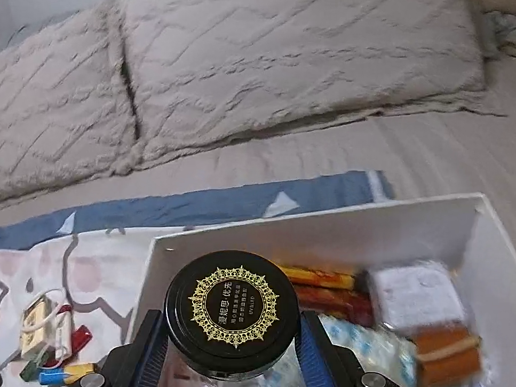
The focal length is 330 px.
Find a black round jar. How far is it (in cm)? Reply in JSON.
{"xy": [230, 306], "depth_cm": 11.2}
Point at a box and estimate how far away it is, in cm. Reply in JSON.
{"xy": [459, 229], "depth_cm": 21.9}
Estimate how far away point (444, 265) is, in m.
0.238
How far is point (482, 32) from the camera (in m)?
0.455
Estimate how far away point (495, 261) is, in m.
0.180
